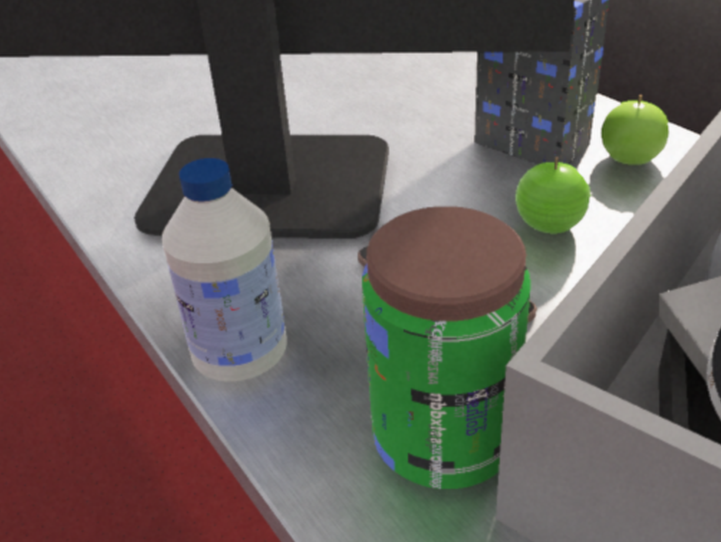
Camera distance of the jar seen at column 443, row 341? Use centimeters. 37.6 centimetres
Need the farther of the bottle seen at column 224, row 276 and point column 641, row 130 from the camera. Point column 641, row 130
In the actual world, the bottle seen at column 224, row 276 is how far from the jar seen at column 443, row 341? Use centimeters. 16.2 centimetres
From where this photo was taken, how far away is point column 124, row 69? Use centimeters. 96.4 centimetres
Let me check the distance from point column 641, row 130 to point column 131, row 65. Use centimeters. 64.0 centimetres
